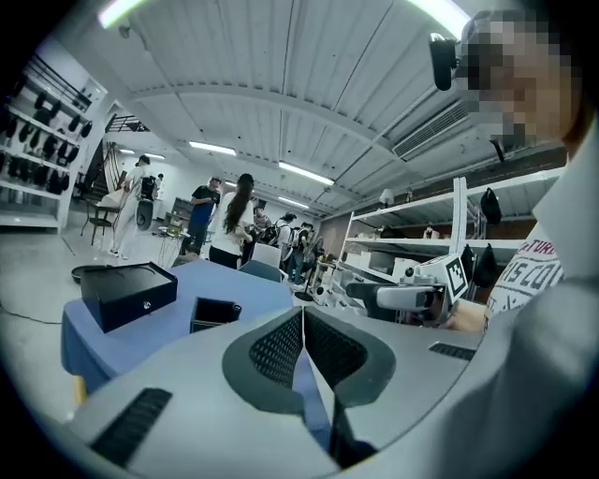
Along the camera's viewing axis, the spot at <331, 177> is 333 cm out.
The spot at <193, 148> lies at roughly 315 cm from the camera.
The camera sees the holder at <212, 313> at a depth of 26 cm.
